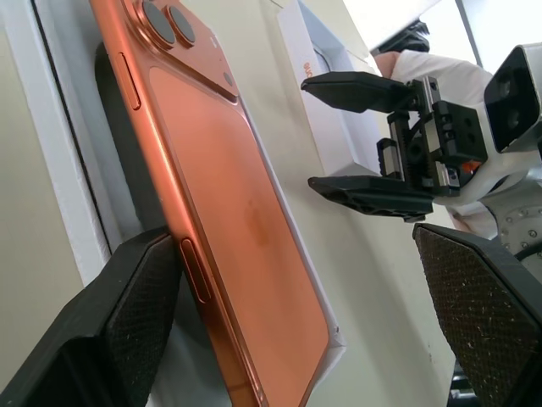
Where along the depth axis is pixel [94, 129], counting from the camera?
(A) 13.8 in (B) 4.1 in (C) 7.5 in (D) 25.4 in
B
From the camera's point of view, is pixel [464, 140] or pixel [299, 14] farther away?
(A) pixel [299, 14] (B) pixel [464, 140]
A
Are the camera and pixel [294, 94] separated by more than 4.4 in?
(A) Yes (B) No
A
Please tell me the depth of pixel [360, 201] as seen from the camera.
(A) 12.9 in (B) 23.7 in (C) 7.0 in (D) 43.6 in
C
